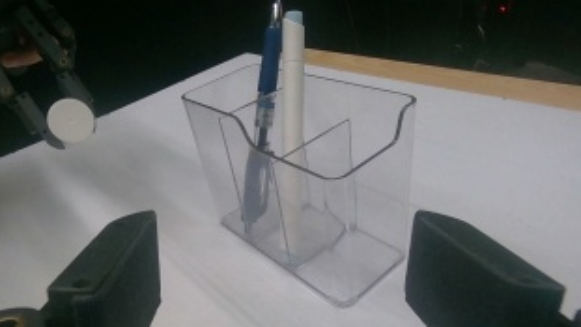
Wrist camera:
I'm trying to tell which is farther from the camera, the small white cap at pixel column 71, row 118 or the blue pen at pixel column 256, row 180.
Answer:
small white cap
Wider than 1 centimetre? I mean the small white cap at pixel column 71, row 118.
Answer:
Yes.
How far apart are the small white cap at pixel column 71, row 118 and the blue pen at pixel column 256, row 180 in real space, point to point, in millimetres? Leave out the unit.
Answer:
138
